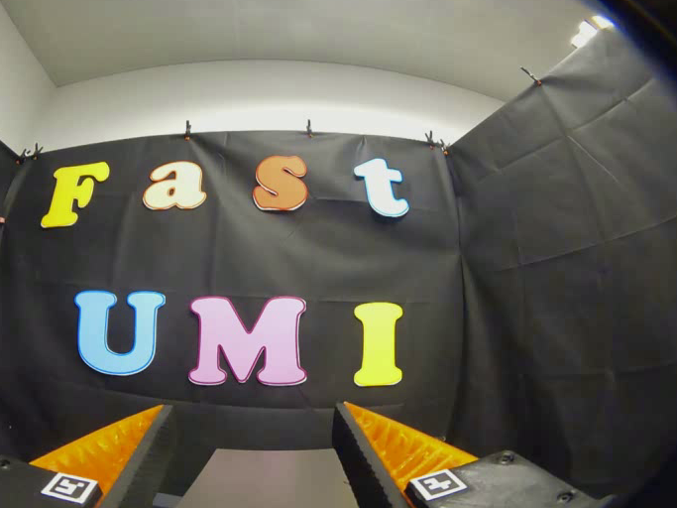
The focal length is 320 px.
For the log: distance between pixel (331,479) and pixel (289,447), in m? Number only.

0.49

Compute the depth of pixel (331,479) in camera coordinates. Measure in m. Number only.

0.38

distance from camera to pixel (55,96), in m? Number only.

1.67

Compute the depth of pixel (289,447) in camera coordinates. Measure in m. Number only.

0.79

